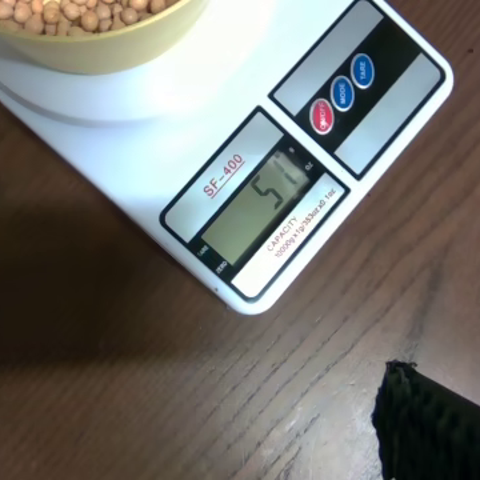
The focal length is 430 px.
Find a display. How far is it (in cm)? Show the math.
Location: (276, 186)
Edge pixels: (216, 250), (295, 165)
Size in pixels = sqrt((295 - 216)^2 + (250 - 165)^2) = 116 px
Physical size: about 5.1 cm
Distance = focal length * physical size / size in pixels = 430 * 5.1 / 116 = 18.9 cm
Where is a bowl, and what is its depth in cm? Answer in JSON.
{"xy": [108, 52], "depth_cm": 15.1}
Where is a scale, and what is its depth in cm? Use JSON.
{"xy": [238, 139], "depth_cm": 18.7}
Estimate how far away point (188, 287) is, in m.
0.198
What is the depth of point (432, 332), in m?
0.194
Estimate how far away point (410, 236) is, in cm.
20.1
